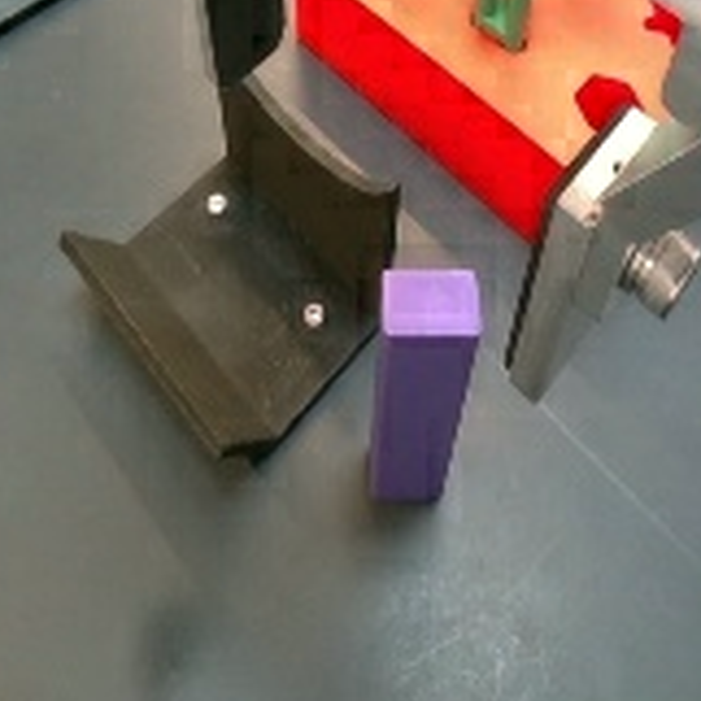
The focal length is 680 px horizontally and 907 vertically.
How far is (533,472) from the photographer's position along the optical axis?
1.025 ft

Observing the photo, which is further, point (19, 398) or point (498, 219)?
point (498, 219)

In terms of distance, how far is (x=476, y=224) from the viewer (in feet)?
1.216

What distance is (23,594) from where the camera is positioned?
0.286m

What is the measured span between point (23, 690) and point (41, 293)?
148 mm

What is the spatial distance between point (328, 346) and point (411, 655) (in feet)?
0.371

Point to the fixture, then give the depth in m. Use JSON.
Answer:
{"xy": [237, 289], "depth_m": 0.342}

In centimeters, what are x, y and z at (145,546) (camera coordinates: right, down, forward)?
(-8.9, 6.3, 29.5)

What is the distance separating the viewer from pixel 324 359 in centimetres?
32.7

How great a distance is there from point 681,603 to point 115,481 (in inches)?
9.80

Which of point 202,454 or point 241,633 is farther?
point 202,454

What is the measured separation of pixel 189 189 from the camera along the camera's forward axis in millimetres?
368

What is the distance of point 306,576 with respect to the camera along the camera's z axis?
291mm

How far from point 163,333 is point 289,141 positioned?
0.089 metres

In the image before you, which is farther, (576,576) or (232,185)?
(232,185)

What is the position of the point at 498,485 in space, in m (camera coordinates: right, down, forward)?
(0.067, 0.046, 0.309)

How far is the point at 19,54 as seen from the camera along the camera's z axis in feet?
1.382

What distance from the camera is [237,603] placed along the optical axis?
286mm
